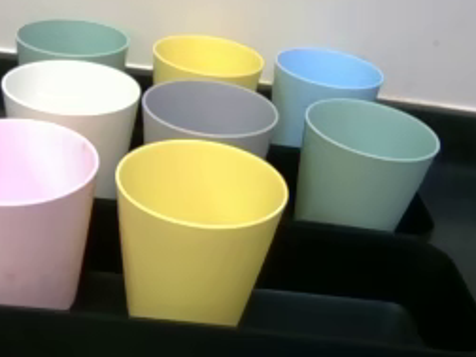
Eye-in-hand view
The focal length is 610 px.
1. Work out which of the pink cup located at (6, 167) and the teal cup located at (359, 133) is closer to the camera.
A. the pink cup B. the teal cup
A
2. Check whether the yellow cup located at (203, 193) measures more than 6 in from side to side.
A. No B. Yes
A
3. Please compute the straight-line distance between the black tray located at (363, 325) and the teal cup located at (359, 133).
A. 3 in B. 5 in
B
